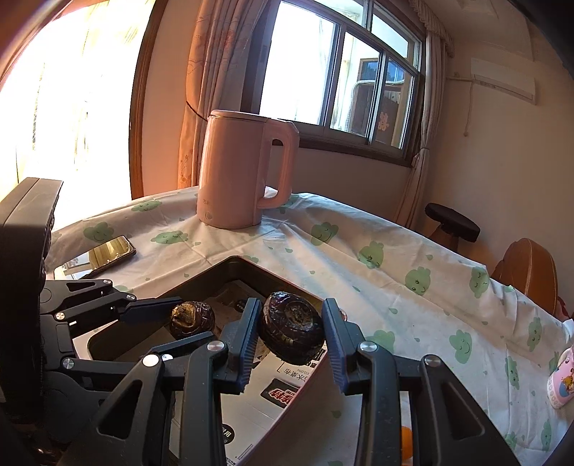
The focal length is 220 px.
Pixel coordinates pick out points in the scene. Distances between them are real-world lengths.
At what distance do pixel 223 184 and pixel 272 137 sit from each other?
0.118m

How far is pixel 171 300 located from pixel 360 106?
5.989 feet

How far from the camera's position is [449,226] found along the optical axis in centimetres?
152.4

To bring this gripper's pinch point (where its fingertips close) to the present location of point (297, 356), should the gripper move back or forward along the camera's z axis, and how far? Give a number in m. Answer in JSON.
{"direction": "back", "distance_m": 0.036}

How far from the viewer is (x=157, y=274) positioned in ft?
0.854

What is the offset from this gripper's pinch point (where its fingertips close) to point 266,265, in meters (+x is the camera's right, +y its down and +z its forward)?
(-0.034, -0.010, 0.188)

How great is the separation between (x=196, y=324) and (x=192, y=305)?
0.017m

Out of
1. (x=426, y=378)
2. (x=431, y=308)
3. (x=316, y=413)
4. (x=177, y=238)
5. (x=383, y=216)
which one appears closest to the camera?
(x=426, y=378)

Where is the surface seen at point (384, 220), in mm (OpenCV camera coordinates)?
(179, -49, 386)

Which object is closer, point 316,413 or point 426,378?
point 426,378

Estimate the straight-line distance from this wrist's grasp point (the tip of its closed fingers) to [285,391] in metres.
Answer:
0.092

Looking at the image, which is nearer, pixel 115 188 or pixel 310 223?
pixel 310 223

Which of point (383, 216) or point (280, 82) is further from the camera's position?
point (383, 216)

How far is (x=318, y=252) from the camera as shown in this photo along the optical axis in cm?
35.9

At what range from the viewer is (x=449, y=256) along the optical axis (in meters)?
0.311

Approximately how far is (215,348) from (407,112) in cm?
241.3

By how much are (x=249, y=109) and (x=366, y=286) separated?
1.041m

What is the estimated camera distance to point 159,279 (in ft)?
0.818

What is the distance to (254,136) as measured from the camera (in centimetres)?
32.9

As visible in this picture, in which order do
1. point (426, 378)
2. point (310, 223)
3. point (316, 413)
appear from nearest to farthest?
point (426, 378), point (316, 413), point (310, 223)

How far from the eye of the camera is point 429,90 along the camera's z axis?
138.9 cm

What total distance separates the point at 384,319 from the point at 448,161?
95.11 inches

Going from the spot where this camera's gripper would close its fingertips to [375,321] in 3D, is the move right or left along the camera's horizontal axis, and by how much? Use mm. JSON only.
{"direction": "right", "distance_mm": 105}

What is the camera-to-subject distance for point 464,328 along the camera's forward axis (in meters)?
0.239

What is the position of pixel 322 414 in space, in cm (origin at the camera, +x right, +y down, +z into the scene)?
(2.8, 14.2, 14.5)

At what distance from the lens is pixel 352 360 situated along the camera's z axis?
0.071m

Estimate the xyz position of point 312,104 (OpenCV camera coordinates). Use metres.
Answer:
(0.148, -0.923, 1.211)
